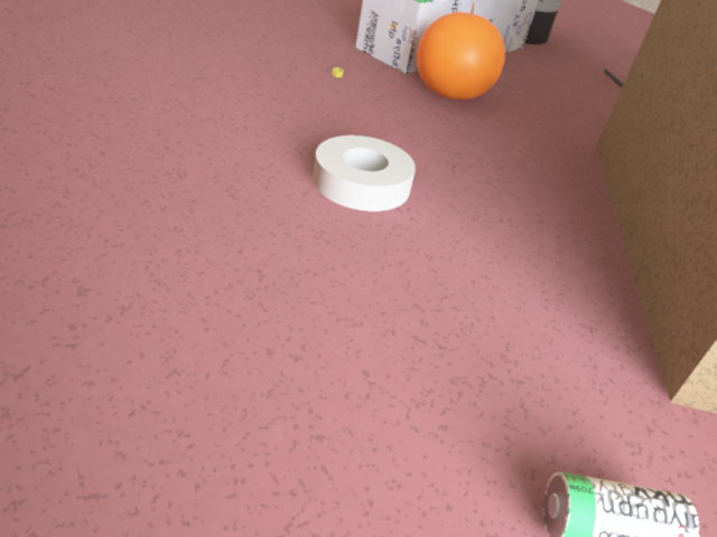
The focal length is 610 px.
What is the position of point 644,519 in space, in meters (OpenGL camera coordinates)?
(0.107, -0.094, -0.228)

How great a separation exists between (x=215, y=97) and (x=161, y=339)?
0.275 metres

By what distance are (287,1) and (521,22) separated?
27.8 centimetres

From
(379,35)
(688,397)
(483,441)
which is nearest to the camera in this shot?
(483,441)

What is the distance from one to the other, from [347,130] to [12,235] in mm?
259

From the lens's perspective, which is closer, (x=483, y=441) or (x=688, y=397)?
(x=483, y=441)

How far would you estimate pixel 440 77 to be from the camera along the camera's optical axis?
544 mm

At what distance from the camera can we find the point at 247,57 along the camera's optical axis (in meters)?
0.580

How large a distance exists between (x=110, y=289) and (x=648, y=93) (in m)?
0.391

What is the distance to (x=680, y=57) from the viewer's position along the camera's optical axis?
1.329 feet

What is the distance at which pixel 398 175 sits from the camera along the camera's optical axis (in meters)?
0.411

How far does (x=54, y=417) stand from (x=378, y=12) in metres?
0.499

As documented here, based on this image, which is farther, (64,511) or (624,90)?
(624,90)

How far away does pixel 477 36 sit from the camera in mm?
527

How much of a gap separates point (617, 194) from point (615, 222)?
1.11 inches

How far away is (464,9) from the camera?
2.029 ft

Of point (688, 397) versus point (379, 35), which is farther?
point (379, 35)

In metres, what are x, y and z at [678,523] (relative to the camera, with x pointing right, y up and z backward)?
(0.119, -0.095, -0.228)

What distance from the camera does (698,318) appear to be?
30.4 cm

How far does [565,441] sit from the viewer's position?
11.09 inches

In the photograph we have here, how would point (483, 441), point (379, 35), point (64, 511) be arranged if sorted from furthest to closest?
1. point (379, 35)
2. point (483, 441)
3. point (64, 511)

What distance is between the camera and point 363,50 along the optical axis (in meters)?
0.640

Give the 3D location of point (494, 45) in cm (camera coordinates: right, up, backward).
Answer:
(11.9, 19.5, -53.4)
